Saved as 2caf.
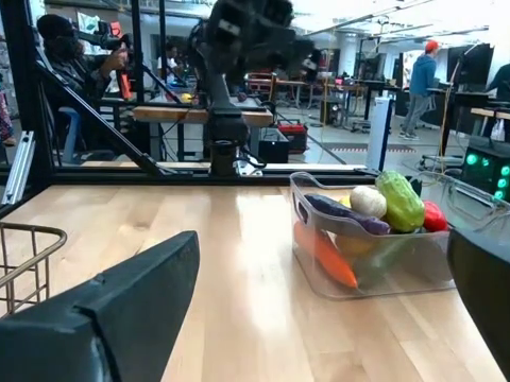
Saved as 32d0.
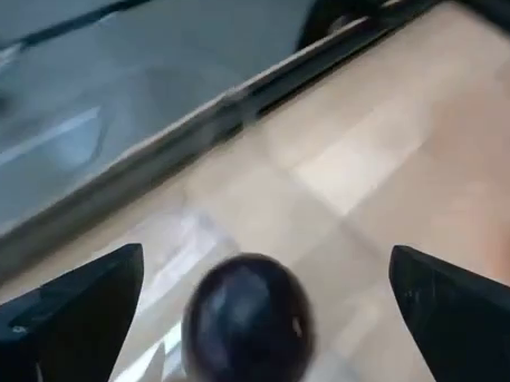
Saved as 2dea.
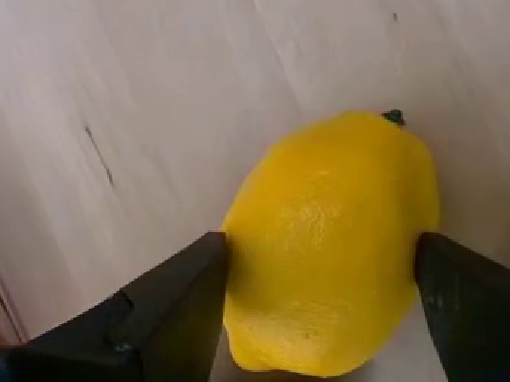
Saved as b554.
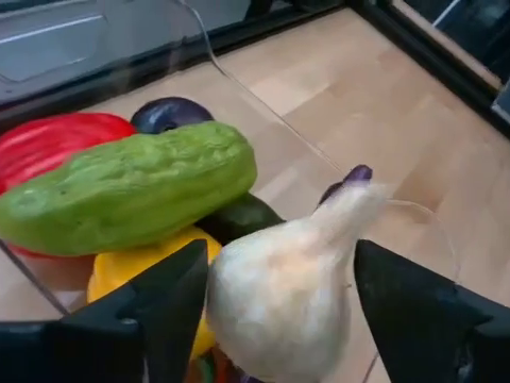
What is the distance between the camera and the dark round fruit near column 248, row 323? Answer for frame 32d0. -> Its depth is about 14.9 cm.
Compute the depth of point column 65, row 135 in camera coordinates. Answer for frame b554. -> 17.8 cm from the camera.
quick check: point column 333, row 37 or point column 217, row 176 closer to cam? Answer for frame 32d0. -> Point column 217, row 176 is closest.
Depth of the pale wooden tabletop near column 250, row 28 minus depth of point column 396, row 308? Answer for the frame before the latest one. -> Something like 3.0 cm.
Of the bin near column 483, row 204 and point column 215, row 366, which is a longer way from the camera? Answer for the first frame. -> The bin near column 483, row 204, by depth.
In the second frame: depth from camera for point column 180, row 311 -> I'd estimate 20.2 cm.
